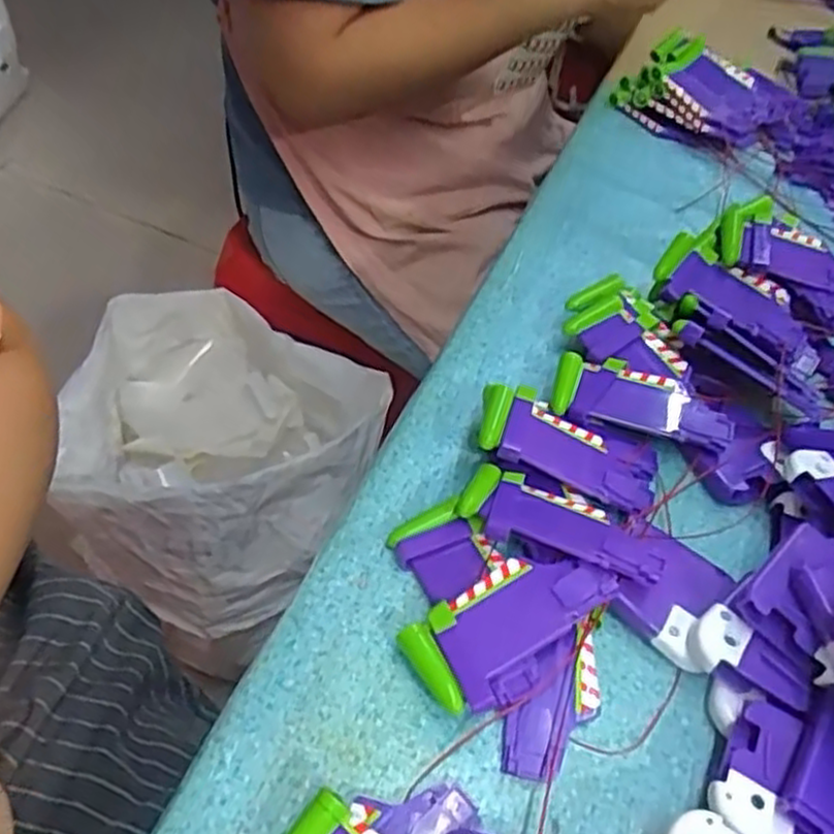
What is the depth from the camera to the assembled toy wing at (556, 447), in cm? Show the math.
Opposite edges: (481, 408), (650, 484)
Actual size across the view ≈ 9.0 cm
Apparent size = sqrt((650 - 481)^2 + (484 - 408)^2) = 185 px
Focal length ≈ 790 px
Distance from the camera = focal length * actual size / apparent size = 790 * 9.0 / 185 = 38.4 cm
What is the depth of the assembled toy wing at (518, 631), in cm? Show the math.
Opposite edges: (432, 697), (610, 574)
Actual size across the view ≈ 8.9 cm
Apparent size = sqrt((610 - 432)^2 + (697 - 574)^2) = 216 px
Distance from the camera = focal length * actual size / apparent size = 790 * 8.9 / 216 = 32.6 cm
